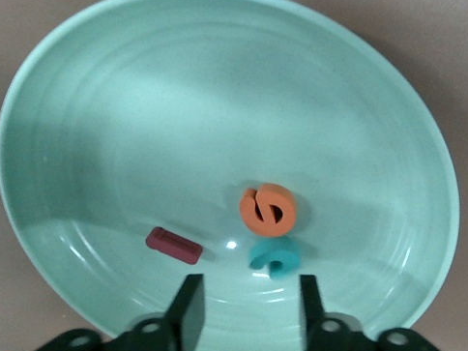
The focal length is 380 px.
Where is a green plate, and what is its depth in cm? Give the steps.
Position in the image: (204, 91)
Opposite edges: (11, 84), (445, 277)
Size in the image = sqrt((445 - 11)^2 + (277 - 84)^2) = 475 px
Real size: about 18.8 cm
Depth = focal length * real size / size in the image = 380 * 18.8 / 475 = 15.0 cm
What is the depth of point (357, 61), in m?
0.13
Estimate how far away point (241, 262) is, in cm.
19.8
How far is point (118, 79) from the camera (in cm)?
16.0
